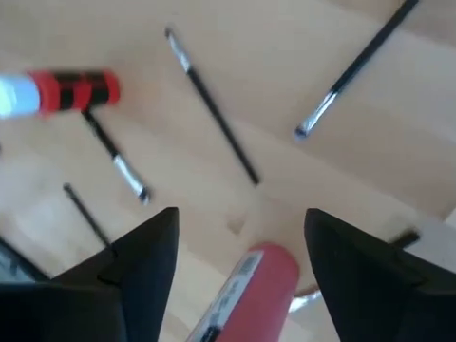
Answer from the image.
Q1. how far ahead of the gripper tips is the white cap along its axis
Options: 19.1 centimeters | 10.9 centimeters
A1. 10.9 centimeters

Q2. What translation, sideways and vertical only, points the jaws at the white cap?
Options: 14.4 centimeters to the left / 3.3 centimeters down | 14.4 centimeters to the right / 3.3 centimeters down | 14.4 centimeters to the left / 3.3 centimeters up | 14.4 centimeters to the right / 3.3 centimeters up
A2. 14.4 centimeters to the left / 3.3 centimeters up

